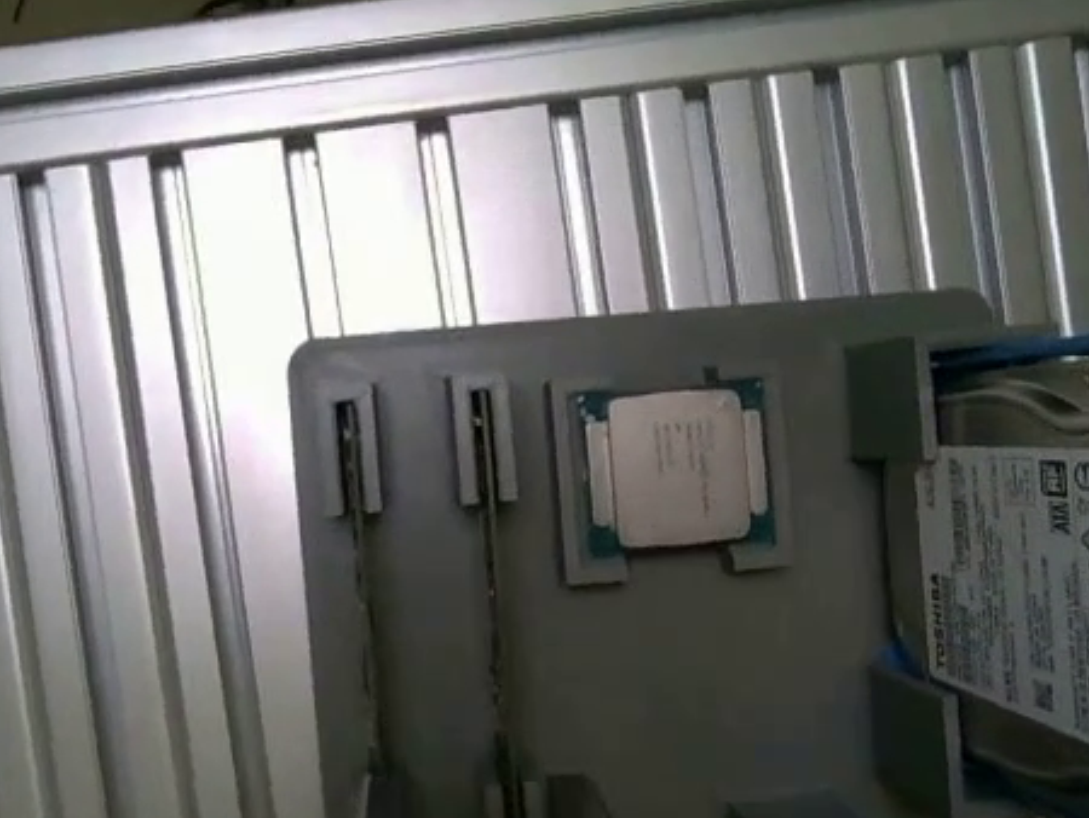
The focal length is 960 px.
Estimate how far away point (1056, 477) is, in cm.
20.0
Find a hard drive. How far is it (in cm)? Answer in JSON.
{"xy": [1061, 603], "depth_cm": 20.2}
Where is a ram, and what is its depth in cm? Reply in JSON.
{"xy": [492, 630], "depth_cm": 27.2}
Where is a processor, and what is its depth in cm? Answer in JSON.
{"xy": [678, 468], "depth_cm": 26.2}
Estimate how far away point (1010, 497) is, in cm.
21.5
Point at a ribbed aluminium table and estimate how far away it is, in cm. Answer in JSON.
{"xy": [114, 458], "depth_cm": 28.0}
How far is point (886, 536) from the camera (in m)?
0.270
